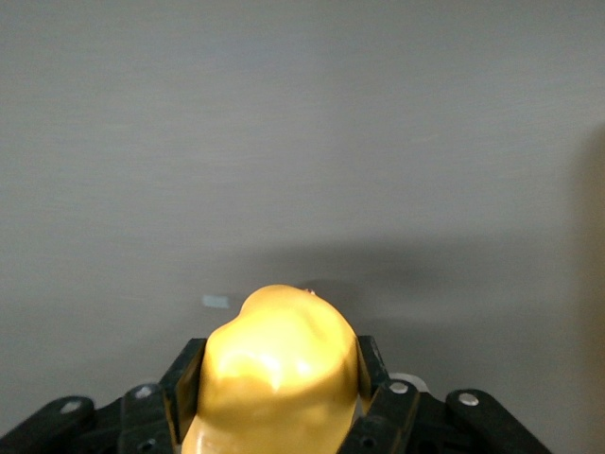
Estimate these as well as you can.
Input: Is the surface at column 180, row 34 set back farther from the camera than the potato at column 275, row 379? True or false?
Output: True.
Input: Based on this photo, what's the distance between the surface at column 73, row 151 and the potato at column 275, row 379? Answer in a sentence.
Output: Going straight from the surface at column 73, row 151 to the potato at column 275, row 379 covers 157 millimetres.
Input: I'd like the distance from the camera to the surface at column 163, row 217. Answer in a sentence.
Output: The image puts the surface at column 163, row 217 at a depth of 195 millimetres.
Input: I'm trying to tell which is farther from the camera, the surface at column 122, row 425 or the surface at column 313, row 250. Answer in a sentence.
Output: Comparing the surface at column 122, row 425 with the surface at column 313, row 250, the object at greater depth is the surface at column 313, row 250.
